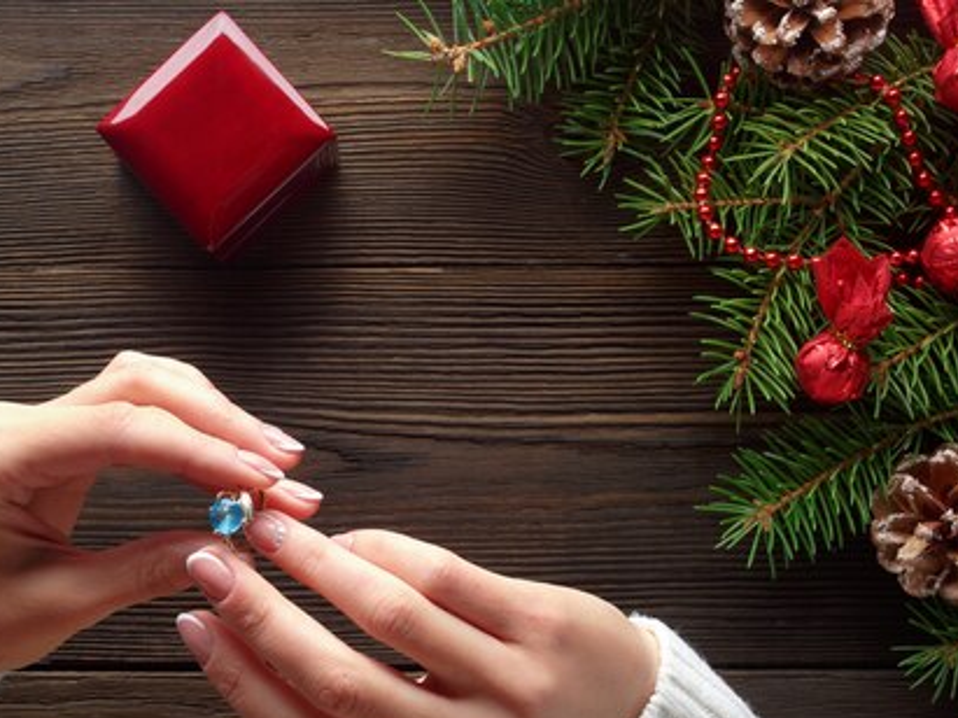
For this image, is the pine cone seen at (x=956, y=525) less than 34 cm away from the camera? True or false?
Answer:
false
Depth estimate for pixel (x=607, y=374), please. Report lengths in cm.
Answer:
It's about 78 cm away.
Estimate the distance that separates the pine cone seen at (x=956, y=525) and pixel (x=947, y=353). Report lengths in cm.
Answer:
About 6 cm apart.
